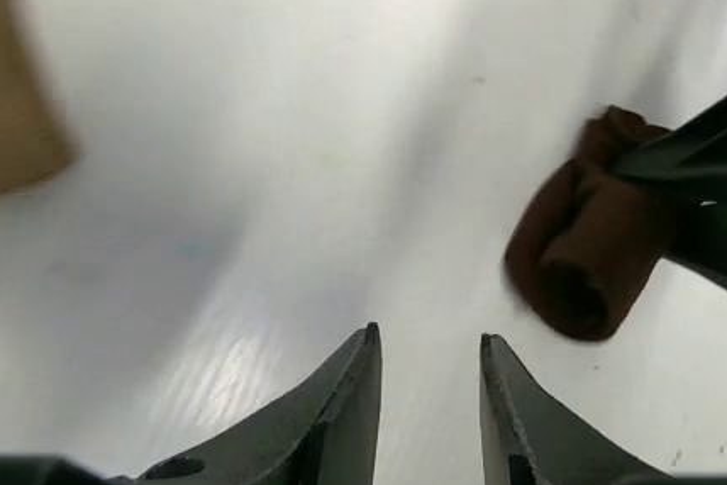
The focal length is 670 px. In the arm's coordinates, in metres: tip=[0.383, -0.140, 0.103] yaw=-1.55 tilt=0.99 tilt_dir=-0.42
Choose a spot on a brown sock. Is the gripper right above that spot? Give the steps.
Brown sock: pixel (588, 241)
Where the gripper would land: (293, 312)
Error right in the image ~ 0.102 m
Error up in the image ~ 0.026 m
Image right, in the arm's axes = (cos(yaw), sin(yaw)) = (cos(-1.55), sin(-1.55)) = (0.021, -1.000)
Image up, in the arm's axes = (-sin(yaw), cos(yaw)) = (1.000, 0.021)
Move = error right * image right + error up * image up = 0.102 * (0.021, -1.000) + 0.026 * (1.000, 0.021) = (0.028, -0.101) m
New position = tip + move = (0.383, -0.140) + (0.028, -0.101) = (0.411, -0.241) m
Length of the move = sqrt(0.028**2 + (-0.101)**2) = 0.105 m
Lined up (within 0.02 m)? 0.105 >= 0.02, so no
